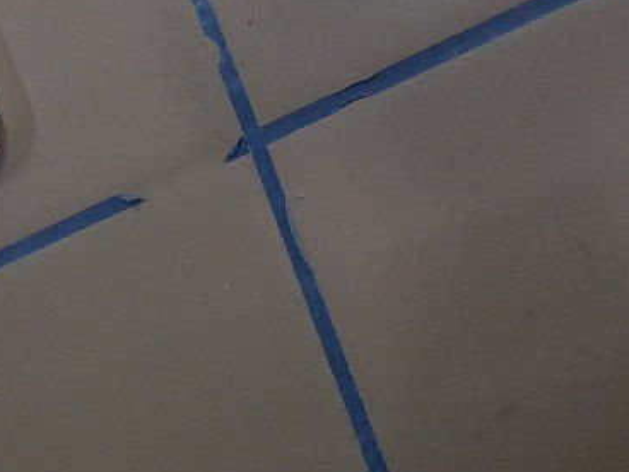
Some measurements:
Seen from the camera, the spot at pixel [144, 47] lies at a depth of 42.9 cm.
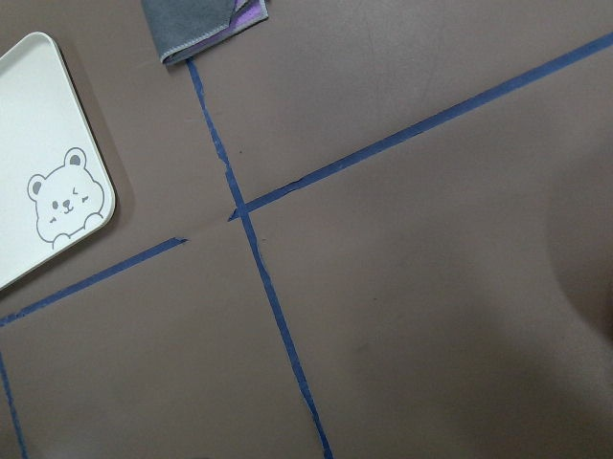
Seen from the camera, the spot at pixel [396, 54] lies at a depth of 41.2 cm.
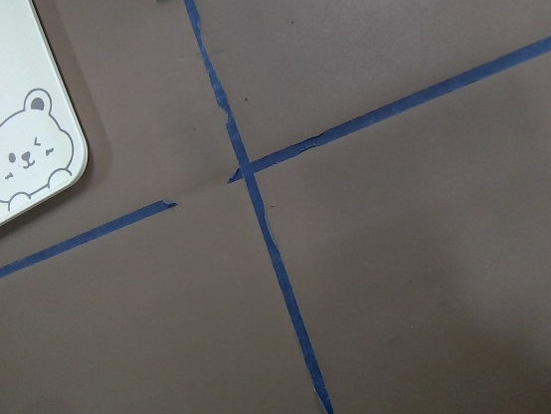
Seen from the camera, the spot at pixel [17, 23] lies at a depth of 46.7 cm.
